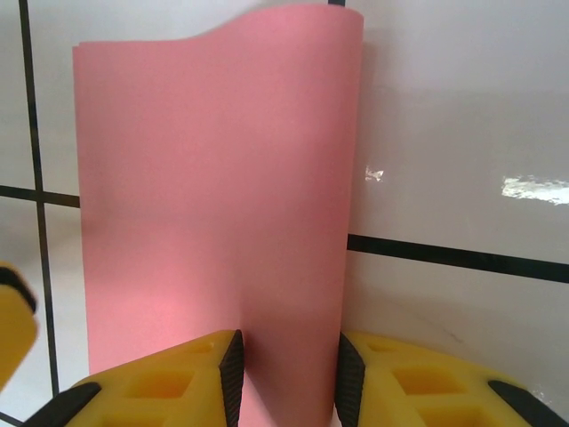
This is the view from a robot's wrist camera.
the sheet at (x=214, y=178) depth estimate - 9.2 centimetres
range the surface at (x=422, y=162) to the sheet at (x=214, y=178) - 5.1 centimetres
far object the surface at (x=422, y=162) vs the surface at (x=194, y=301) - the surface at (x=194, y=301)
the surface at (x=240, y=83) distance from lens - 8.4 centimetres
